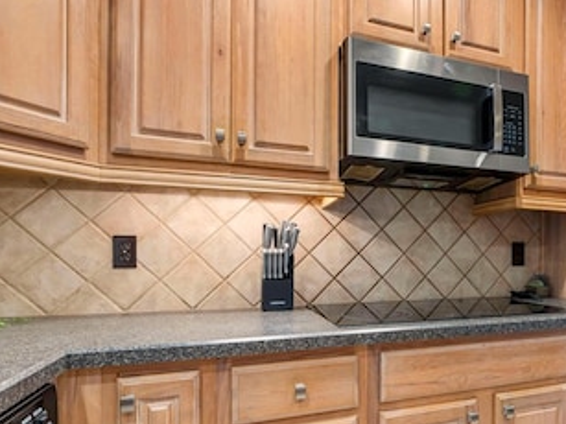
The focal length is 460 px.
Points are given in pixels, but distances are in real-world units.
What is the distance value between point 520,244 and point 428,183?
652 mm

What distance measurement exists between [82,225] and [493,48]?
1.66 metres

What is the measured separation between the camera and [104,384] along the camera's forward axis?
45.9 inches

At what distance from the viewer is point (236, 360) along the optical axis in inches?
47.4

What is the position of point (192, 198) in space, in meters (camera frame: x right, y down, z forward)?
(-0.30, -0.04, 1.86)

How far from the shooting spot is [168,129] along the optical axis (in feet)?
5.13

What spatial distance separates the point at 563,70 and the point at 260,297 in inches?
63.3

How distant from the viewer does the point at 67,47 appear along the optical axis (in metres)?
1.49

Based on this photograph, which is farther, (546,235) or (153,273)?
(546,235)

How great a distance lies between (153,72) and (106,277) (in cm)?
71

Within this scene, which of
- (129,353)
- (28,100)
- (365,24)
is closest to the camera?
(129,353)

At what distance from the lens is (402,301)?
1.95 m

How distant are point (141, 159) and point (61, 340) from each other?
1.87 feet

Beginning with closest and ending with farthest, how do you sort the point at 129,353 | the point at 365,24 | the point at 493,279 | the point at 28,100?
the point at 129,353 → the point at 28,100 → the point at 365,24 → the point at 493,279

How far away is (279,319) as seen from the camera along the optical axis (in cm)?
152

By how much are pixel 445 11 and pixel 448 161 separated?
0.59m

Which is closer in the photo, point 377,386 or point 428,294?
point 377,386

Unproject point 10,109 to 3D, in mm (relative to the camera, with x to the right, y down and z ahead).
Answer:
(-637, -236, 1382)

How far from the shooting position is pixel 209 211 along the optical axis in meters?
1.86

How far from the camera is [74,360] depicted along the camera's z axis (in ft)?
3.74

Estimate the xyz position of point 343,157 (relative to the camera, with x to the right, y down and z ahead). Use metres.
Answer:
(0.23, -0.18, 1.64)

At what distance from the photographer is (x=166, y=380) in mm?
1177

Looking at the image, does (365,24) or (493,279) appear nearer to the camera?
(365,24)
